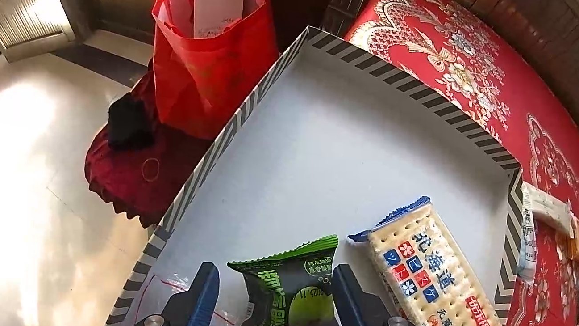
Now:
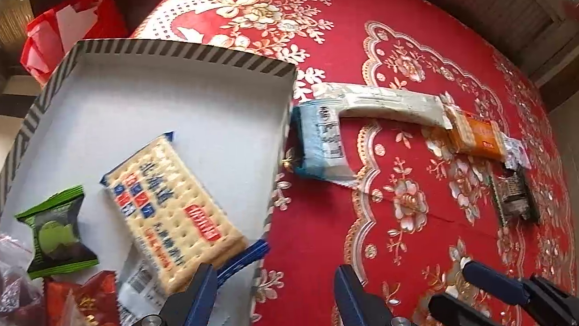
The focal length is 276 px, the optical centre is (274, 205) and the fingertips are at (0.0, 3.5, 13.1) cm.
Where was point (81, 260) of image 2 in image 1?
out of view
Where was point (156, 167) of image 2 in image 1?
[433, 243]
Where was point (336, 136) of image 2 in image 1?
[533, 241]
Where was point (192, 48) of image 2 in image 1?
[443, 106]
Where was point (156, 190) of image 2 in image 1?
[436, 271]
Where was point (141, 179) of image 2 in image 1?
[418, 253]
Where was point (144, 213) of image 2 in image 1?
[427, 297]
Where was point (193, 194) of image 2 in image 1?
[470, 284]
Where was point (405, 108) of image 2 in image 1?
[557, 217]
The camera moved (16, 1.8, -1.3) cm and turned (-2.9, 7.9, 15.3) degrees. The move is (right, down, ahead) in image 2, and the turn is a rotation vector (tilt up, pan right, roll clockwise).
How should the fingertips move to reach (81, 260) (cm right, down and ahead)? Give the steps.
In image 1: out of view, so can't triangulate
Depth by eye: about 15.8 cm
Right of the camera: about -13.7 cm
Down from the camera: about 3.9 cm
Offset = (right, down, depth) - fingertips = (-13.7, 3.9, 15.8) - (0.0, 3.5, 13.1) = (-13.7, 0.4, 2.7) cm
Between the fingers? no
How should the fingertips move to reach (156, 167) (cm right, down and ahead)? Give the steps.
In image 1: (433, 243)
Lens distortion: too large to triangulate
Depth by eye: about 17.6 cm
Right of the camera: about -8.1 cm
Down from the camera: about -2.6 cm
Offset = (right, down, depth) - fingertips = (-8.1, -2.6, 17.6) - (0.0, 3.5, 13.1) = (-8.1, -6.1, 4.5) cm
Between the fingers? no
